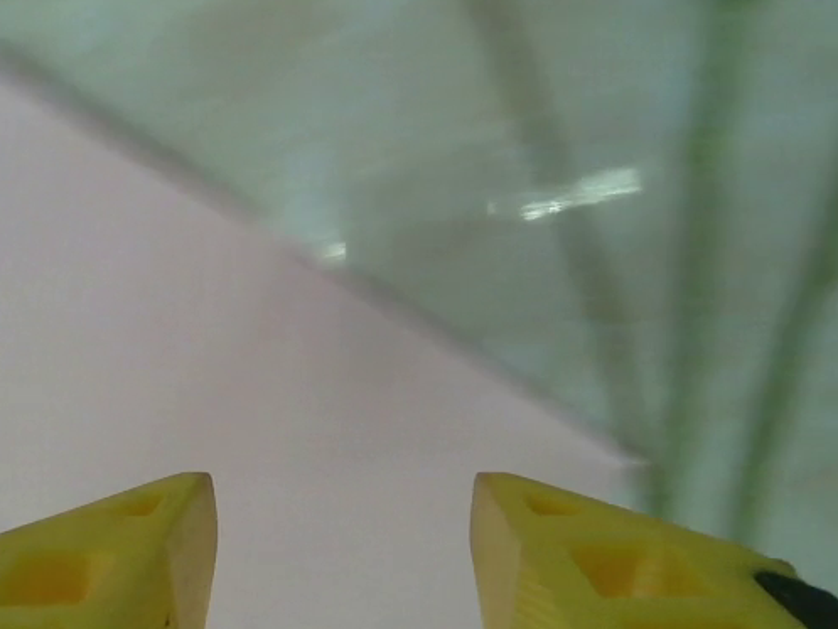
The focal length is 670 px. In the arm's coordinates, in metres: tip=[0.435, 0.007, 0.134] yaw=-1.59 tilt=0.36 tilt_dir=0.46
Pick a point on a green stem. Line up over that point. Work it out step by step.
Green stem: pixel (835, 238)
Spot straight below the gripper: (407, 314)
Offset right in the picture ≈ 0.127 m
Offset up in the picture ≈ 0.026 m
Picture right, in the arm's axes = (cos(yaw), sin(yaw)) = (cos(-1.59), sin(-1.59)) = (-0.019, -1.000)
Picture up, in the arm's axes = (-sin(yaw), cos(yaw)) = (1.000, -0.019)
Move = offset right * picture right + offset up * picture up = 0.127 * (-0.019, -1.000) + 0.026 * (1.000, -0.019) = (0.024, -0.127) m
Goal = tip + move = (0.435, 0.007) + (0.024, -0.127) = (0.459, -0.120) m
Length of the move = sqrt(0.024^2 + (-0.127)^2) = 0.129 m
Lined up before the move (within 0.02 m)? 0.129 >= 0.02, so no
